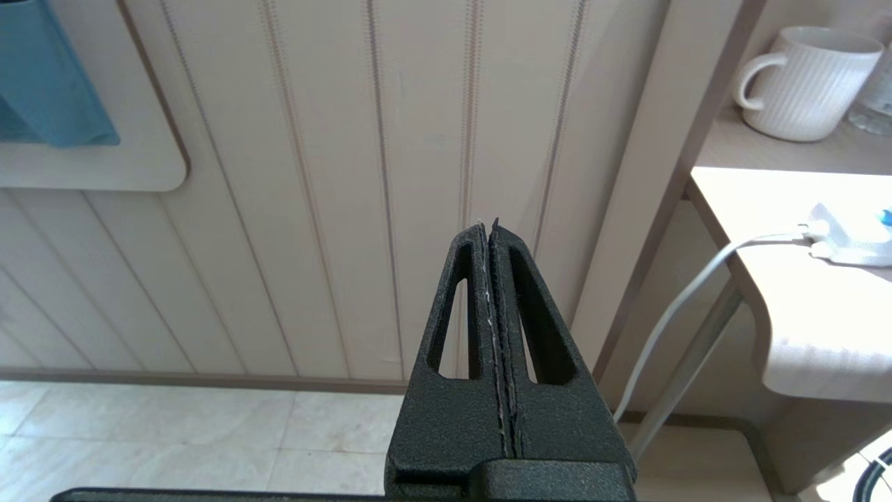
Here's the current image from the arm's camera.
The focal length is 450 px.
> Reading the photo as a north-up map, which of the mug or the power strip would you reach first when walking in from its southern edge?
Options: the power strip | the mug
the power strip
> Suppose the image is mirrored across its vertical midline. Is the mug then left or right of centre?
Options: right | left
left
